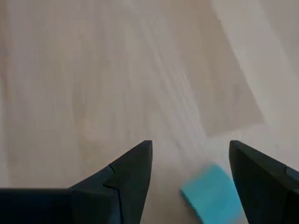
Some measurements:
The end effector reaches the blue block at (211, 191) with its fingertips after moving 1 centimetre to the right, 3 centimetres down and 1 centimetre forward.
